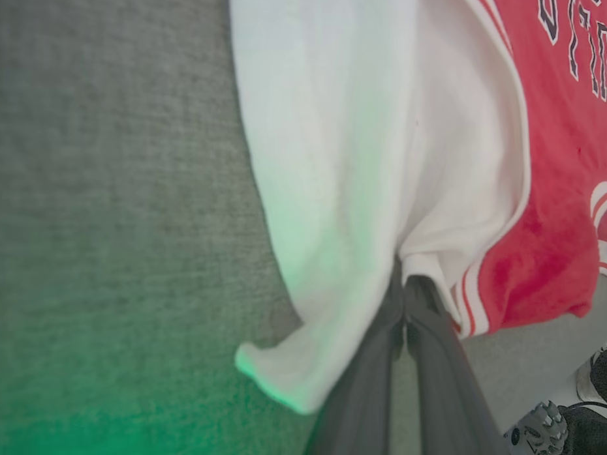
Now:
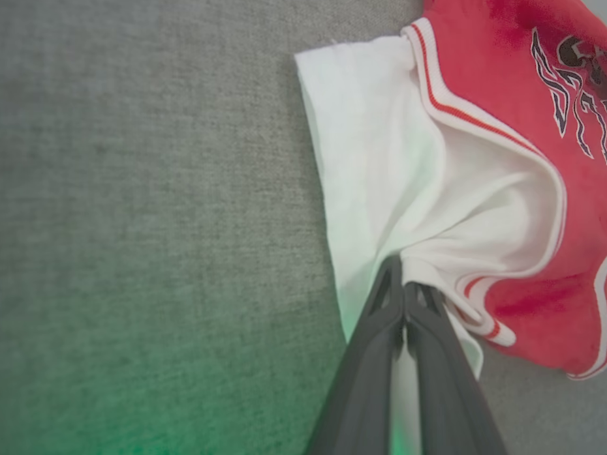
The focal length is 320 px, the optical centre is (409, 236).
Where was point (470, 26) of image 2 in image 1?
out of view
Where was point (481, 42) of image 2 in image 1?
out of view
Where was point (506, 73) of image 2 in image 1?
out of view
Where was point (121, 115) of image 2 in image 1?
out of view
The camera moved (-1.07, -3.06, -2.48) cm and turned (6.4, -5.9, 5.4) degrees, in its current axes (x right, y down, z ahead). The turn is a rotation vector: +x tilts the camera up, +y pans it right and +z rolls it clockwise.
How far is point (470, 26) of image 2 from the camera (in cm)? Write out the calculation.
Match in image 1: out of view, so can't triangulate
Depth by eye ≈ 16.4 cm
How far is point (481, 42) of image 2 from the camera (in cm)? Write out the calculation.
Match in image 1: out of view, so can't triangulate
Depth by eye ≈ 16.8 cm
